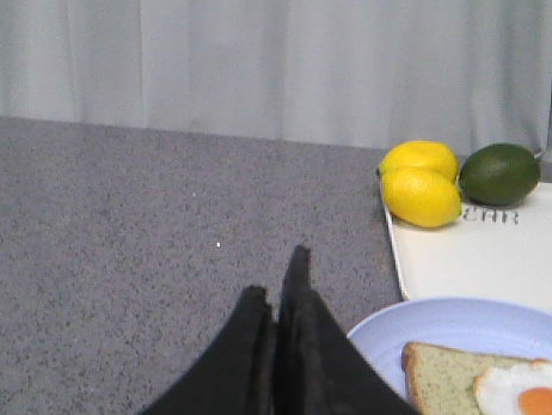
1. I'd like to know the distance between the spot at pixel (195, 339) and the spot at pixel (173, 346). Give it in inches.
approx. 0.6 in
2. Please report the distance between the lens and the spot at pixel (247, 278). Give it in inches.
approx. 19.2 in
3. How far is the spot at pixel (142, 221) from me, looking through this camera? Give it in inches.
approx. 22.1 in
4. How far back from the lens is the spot at pixel (115, 179)? Give it in inches.
approx. 25.1 in
5. How far apart, point to point, are the spot at pixel (26, 268) and the spot at pixel (142, 221)? Give it in inches.
approx. 4.4 in
6. Figure out whether the spot at pixel (195, 339) or the spot at pixel (26, 268) is nearer the camera.
the spot at pixel (195, 339)
7. What's the 3D distance the spot at pixel (36, 401) to the spot at pixel (247, 278)? Give it in inches.
approx. 7.2 in
8. What's the range from the camera to the spot at pixel (173, 346)? Give it in inches.
approx. 16.3 in
